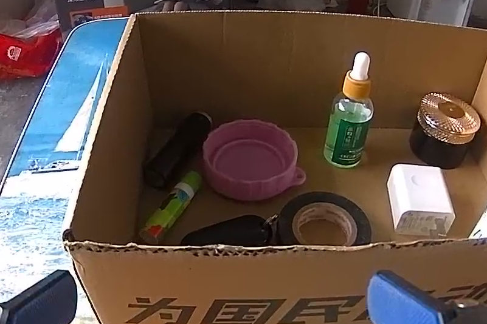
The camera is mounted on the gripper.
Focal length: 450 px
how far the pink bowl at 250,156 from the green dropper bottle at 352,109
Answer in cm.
8.9 centimeters
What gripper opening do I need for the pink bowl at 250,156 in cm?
7.7 centimeters
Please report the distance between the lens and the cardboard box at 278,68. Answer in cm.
36.7 centimeters
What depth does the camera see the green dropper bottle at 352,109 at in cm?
33.6 centimeters
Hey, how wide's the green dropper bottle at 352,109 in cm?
3.2 centimeters
